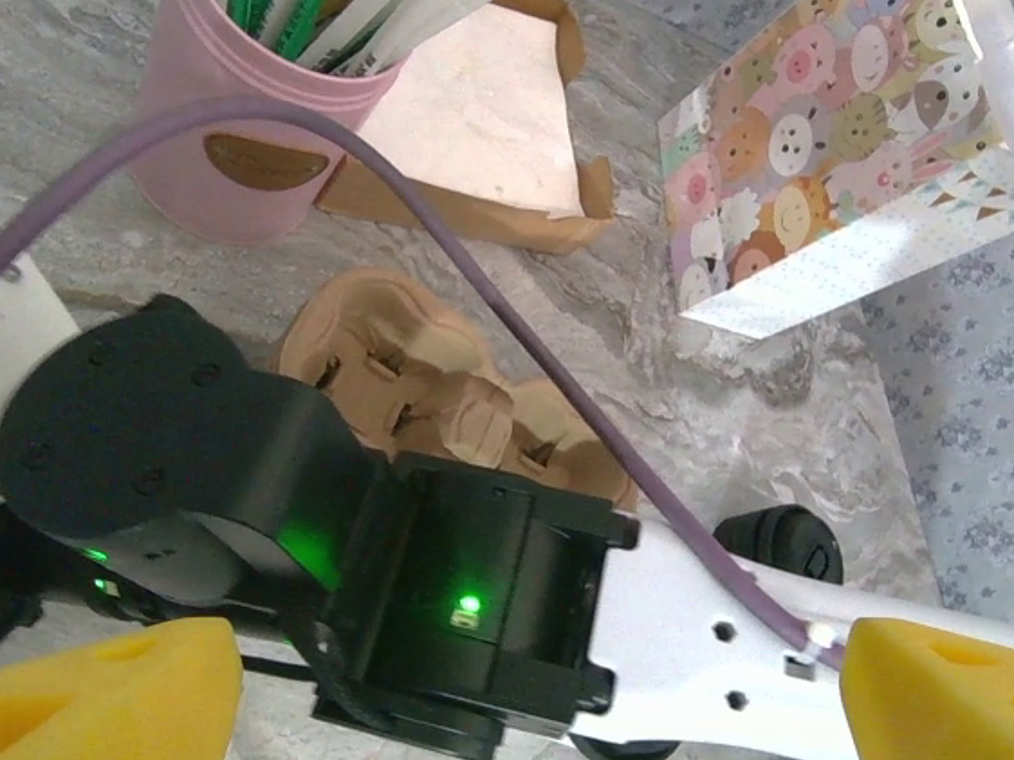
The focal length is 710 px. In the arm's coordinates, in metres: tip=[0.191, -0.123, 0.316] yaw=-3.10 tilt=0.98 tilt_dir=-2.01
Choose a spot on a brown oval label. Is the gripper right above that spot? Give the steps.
Brown oval label: at (269, 159)
Going straight down, the gripper lands at: (170, 669)
Error right in the picture ≈ -0.010 m (as if seen from straight overhead; perspective puts the point's pixel right of the landing spot)
Error up in the picture ≈ 0.229 m
Picture right, in the arm's axes = (cos(yaw), sin(yaw)) = (cos(-3.10), sin(-3.10)) = (-0.999, -0.042)
Picture up, in the arm's axes = (-sin(yaw), cos(yaw)) = (0.042, -0.999)
Move = error right × picture right + error up × picture up = -0.010 × (-0.999, -0.042) + 0.229 × (0.042, -0.999) = (0.020, -0.228) m
Target = tip + move = (0.191, -0.123) + (0.020, -0.228) = (0.211, -0.351) m
Length of the move = √(0.020² + (-0.228)²) = 0.229 m
Lined up (within 0.02 m)? 0.229 ≥ 0.02, so no
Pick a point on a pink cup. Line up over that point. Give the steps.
Pink cup: at (215, 192)
Going straight down, the gripper lands at: (170, 669)
Error right in the picture ≈ -0.027 m (as if seen from straight overhead; perspective puts the point's pixel right of the landing spot)
Error up in the picture ≈ 0.228 m
Picture right, in the arm's axes = (cos(yaw), sin(yaw)) = (cos(-3.10), sin(-3.10)) = (-0.999, -0.042)
Picture up, in the arm's axes = (-sin(yaw), cos(yaw)) = (0.042, -0.999)
Move = error right × picture right + error up × picture up = -0.027 × (-0.999, -0.042) + 0.228 × (0.042, -0.999) = (0.037, -0.227) m
Target = tip + move = (0.191, -0.123) + (0.037, -0.227) = (0.228, -0.350) m
Length of the move = √(0.037² + (-0.227)²) = 0.230 m
Lined up before moving (within 0.02 m)? 0.230 ≥ 0.02, so no
